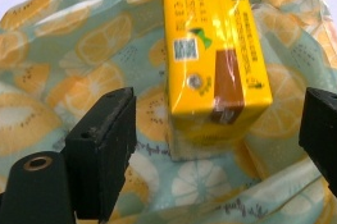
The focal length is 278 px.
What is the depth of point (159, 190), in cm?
18.8
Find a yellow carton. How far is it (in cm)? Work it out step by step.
Location: (214, 64)
Opposite edges: (167, 64), (263, 59)
Span in pixels = √((263 − 167)² + (64 − 59)²) = 96 px
Physical span ≈ 3.9 cm
Distance = focal length × physical span / span in pixels = 278 × 3.9 / 96 = 11.3 cm
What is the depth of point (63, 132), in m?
0.15
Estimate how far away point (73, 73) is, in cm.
20.7
